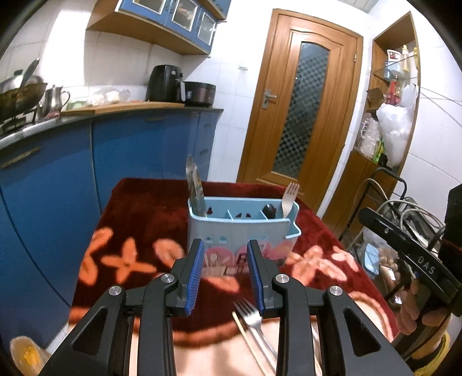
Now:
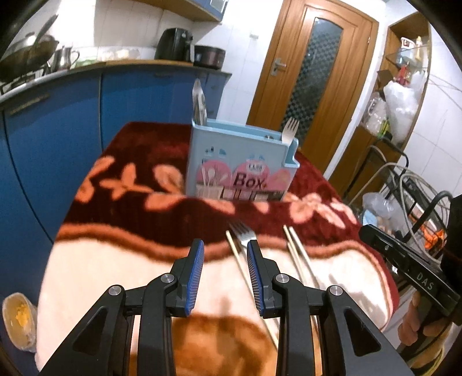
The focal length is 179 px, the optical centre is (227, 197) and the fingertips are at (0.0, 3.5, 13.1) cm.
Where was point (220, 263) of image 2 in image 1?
[228, 343]
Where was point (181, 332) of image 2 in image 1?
out of view
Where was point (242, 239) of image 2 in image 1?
[248, 321]
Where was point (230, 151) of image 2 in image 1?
[231, 237]
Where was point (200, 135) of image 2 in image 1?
[200, 225]
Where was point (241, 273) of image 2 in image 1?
[249, 350]
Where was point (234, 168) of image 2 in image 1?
[236, 251]
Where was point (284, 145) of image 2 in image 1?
[286, 220]
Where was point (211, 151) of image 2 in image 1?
[212, 239]
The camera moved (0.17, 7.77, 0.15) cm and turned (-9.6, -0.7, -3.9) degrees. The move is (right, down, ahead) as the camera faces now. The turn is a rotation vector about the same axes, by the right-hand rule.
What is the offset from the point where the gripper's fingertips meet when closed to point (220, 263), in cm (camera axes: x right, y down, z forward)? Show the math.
In image 1: (228, 343)
Lens distortion: too large to triangulate
Depth ≈ 20.2 cm
Right of the camera ≈ -0.8 cm
Down from the camera ≈ 7.8 cm
Offset = (right, down, depth) − fingertips = (-0.8, 7.8, 20.2) − (0.0, 3.5, 13.1) = (-0.8, 4.3, 7.1) cm
If I closed now, would that point be between the fingertips? no
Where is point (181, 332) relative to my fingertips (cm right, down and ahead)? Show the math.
In image 1: out of view, so can't triangulate
Depth ≈ 13.0 cm
Right of the camera ≈ -4.4 cm
Down from the camera ≈ 12.8 cm
Offset = (right, down, depth) − fingertips = (-4.4, 12.8, 13.0) − (0.0, 3.5, 13.1) = (-4.4, 9.3, -0.1) cm
If I closed now, would that point be between the fingertips? no
